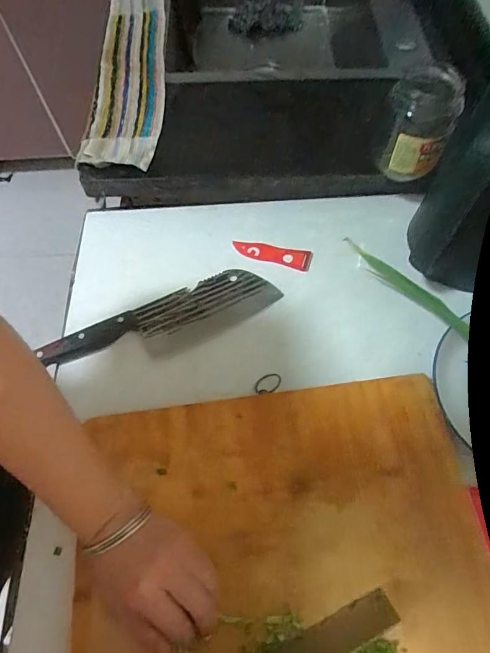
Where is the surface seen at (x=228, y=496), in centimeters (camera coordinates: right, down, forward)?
(-1.6, 16.4, 41.1)

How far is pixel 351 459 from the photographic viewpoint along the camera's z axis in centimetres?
42.1

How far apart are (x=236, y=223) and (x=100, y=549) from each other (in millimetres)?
421

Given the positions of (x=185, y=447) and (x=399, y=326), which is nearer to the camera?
(x=185, y=447)

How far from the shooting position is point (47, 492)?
0.342 meters

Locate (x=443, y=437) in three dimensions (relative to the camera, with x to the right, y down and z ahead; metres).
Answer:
(0.194, 0.108, 0.417)

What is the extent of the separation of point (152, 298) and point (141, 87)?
12.69 inches

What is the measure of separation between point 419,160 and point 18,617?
638 millimetres

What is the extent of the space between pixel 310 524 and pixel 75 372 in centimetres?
30.9

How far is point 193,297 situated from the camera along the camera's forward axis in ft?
1.763

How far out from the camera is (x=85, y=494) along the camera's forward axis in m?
0.343

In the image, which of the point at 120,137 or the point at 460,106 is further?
the point at 120,137

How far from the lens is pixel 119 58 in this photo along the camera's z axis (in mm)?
672

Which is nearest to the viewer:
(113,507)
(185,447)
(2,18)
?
(113,507)

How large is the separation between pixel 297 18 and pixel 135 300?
34.00 inches

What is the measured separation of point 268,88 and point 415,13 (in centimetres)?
36.8

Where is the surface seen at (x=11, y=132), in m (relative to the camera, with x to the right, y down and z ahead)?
(-0.808, -0.673, 1.476)

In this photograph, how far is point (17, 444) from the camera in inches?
12.74

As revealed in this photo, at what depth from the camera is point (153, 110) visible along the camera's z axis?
24.03 inches

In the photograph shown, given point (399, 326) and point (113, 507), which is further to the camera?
point (399, 326)

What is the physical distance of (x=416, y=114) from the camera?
0.469m

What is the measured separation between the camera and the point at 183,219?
609 millimetres

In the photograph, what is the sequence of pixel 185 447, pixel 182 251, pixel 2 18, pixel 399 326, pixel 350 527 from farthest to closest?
1. pixel 2 18
2. pixel 182 251
3. pixel 399 326
4. pixel 185 447
5. pixel 350 527
